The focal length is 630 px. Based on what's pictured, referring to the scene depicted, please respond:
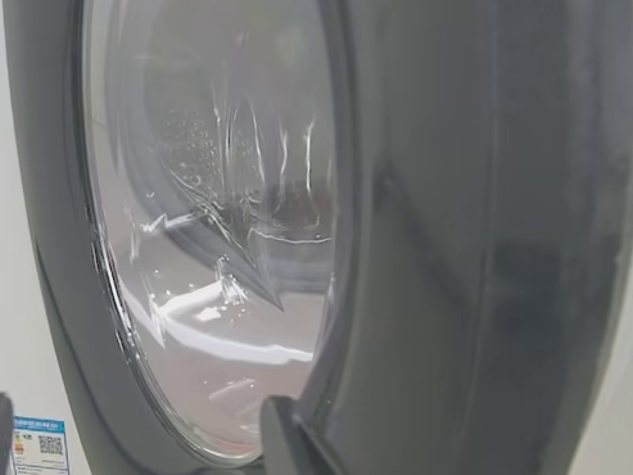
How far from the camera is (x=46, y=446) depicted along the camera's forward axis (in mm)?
596

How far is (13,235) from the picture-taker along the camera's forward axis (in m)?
0.499

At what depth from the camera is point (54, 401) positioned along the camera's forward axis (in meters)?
0.572

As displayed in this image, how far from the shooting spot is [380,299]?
5.01 inches
